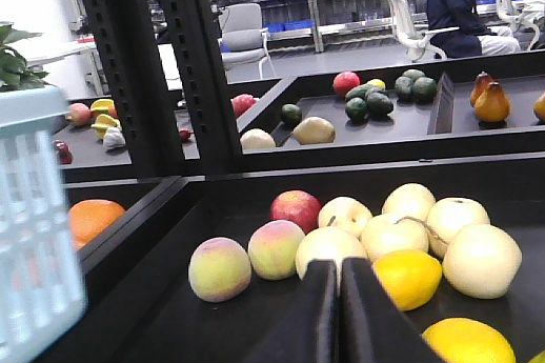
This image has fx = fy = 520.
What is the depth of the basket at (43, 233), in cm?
38.3
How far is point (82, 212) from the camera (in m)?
0.775
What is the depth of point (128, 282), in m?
0.650
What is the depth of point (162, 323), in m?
0.626
